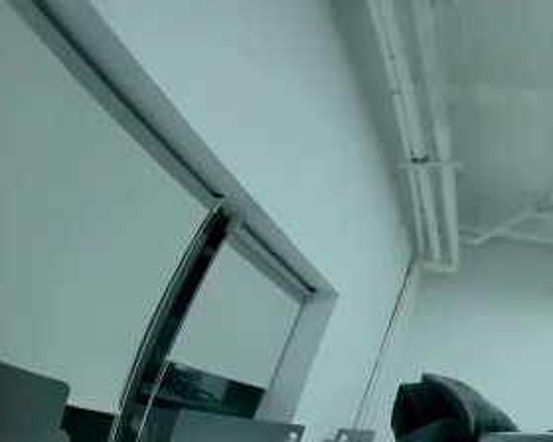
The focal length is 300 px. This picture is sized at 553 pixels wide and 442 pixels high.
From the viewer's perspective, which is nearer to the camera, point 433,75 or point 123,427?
point 123,427

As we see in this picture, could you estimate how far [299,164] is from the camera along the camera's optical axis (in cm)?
133.2

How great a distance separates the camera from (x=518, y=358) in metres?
1.716

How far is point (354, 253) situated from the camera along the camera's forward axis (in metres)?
1.746

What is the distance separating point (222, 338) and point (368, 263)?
3.500 feet

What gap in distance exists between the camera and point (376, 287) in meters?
2.017

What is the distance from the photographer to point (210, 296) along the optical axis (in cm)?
124.6

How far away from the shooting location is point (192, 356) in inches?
45.82

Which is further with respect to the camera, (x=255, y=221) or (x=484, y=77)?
(x=484, y=77)

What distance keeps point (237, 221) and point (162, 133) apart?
44.5cm

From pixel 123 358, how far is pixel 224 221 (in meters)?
0.647

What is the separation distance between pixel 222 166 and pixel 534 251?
290.0cm

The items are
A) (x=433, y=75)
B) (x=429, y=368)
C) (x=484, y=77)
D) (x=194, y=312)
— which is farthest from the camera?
(x=429, y=368)

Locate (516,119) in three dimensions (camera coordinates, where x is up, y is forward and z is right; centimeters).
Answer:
(90.6, 182.1, 167.8)

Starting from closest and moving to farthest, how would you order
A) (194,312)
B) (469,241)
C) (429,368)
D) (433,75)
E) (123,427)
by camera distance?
(123,427)
(194,312)
(433,75)
(429,368)
(469,241)

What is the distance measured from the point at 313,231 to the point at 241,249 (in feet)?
1.078

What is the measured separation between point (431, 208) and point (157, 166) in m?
1.819

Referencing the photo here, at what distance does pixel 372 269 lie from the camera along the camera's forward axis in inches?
76.68

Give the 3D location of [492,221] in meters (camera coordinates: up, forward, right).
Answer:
(0.108, 2.463, 2.059)

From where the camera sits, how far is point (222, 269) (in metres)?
1.291

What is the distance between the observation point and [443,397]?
151mm

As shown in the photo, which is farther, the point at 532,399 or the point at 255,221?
the point at 532,399

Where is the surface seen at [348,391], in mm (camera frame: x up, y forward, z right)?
(-1149, 1775, 432)
